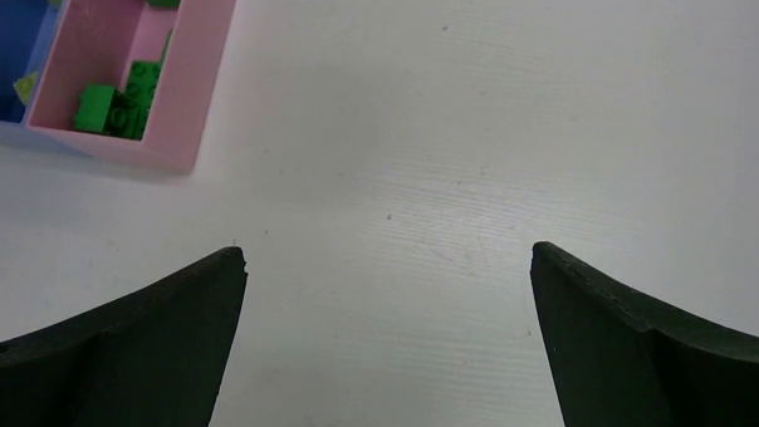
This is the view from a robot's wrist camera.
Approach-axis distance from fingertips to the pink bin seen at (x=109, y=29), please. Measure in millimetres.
232 millimetres
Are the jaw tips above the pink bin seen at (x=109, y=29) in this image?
No
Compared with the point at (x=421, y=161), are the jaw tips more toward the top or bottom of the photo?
Bottom
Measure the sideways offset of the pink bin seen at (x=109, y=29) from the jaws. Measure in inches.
Left 8.0 inches
